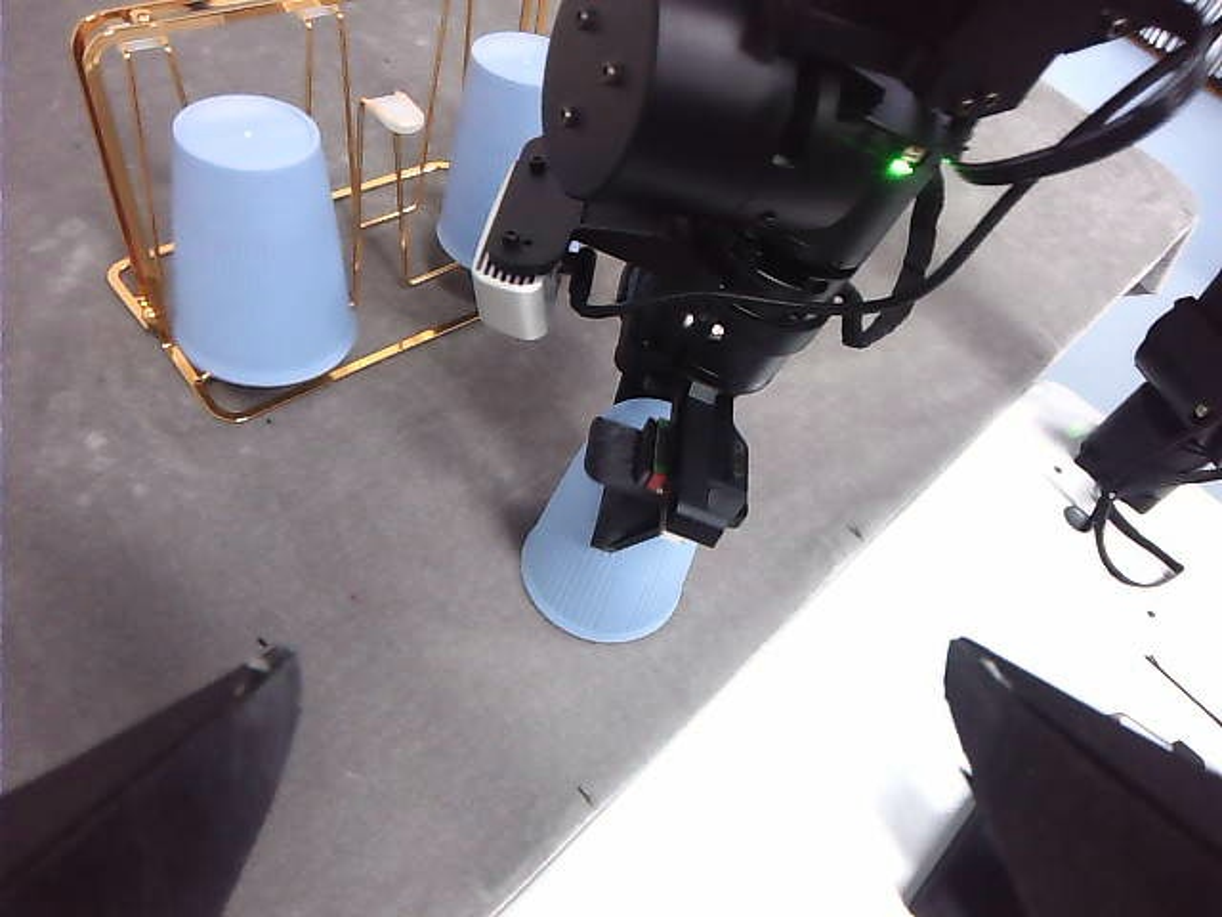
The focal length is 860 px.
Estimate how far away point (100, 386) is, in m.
0.443
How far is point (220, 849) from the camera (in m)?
0.103
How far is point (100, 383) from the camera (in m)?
0.444
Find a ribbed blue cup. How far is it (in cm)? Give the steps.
Location: (260, 314)
Opposite edges: (263, 98), (263, 384)
Span in the image = 384 - 98 = 286 px
Actual span ≈ 12.6 cm
Depth = focal length · actual span / span in the image = 860 · 12.6 / 286 = 37.9 cm
